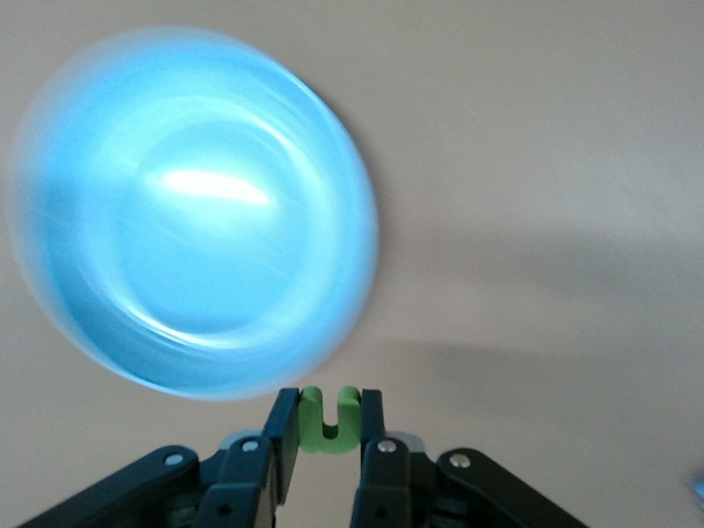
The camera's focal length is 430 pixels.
The point at [157, 322] is how far from the camera? No need to be exact. Reply in plain English.
Answer:
Around 0.26 metres.
Point to a blue plate.
Answer:
[193, 210]
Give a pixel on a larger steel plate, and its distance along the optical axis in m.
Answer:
I don't see the larger steel plate anywhere in the frame.
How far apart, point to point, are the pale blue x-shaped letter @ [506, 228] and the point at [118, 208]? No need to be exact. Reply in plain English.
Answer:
I don't see any pale blue x-shaped letter in this image.
What distance separates the point at [585, 114] from the camera? No need to be exact. Reply in plain English.
Answer:
Roughly 0.24 metres from the viewpoint.
